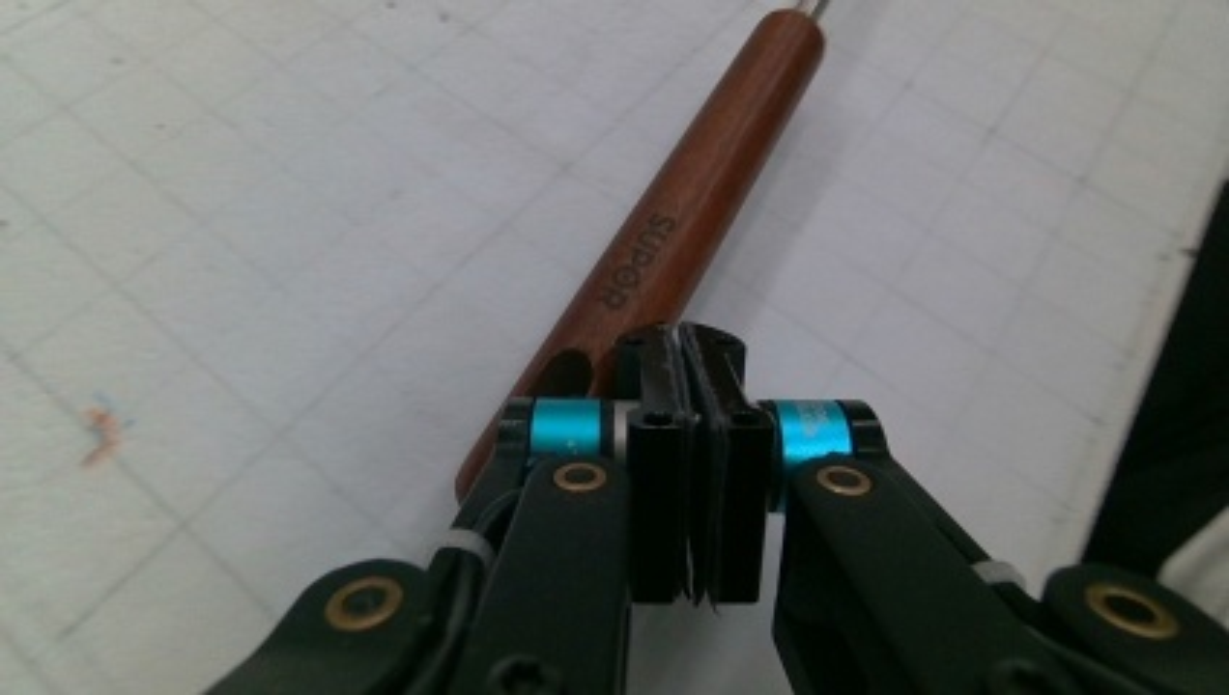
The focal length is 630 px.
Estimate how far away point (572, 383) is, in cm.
9.3
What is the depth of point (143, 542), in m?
0.103
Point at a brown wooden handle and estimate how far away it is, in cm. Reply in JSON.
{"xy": [642, 282], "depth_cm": 9.9}
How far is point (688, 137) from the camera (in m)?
0.131
